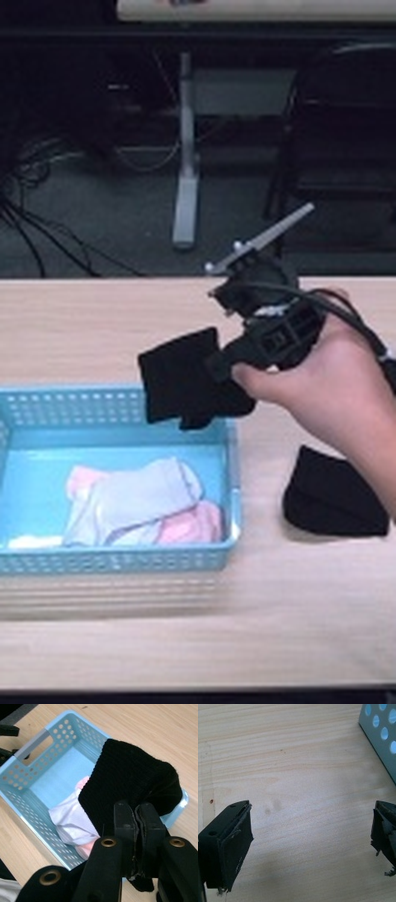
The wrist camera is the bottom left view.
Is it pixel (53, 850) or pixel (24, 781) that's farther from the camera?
Pixel (24, 781) is the farther one.

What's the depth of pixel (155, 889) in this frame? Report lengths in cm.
Roughly 31.2 cm.

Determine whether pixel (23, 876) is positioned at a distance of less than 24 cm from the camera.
No.

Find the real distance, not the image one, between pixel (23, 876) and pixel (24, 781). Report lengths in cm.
About 19.5 cm apart.

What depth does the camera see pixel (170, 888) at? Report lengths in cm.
Roughly 6.7 cm from the viewpoint.

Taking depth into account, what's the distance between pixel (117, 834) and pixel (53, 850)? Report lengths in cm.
The distance is about 22.6 cm.

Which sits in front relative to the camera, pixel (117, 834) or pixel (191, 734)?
The closer one is pixel (117, 834).

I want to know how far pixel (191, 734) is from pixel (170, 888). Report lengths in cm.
Best guess: 41.7 cm.

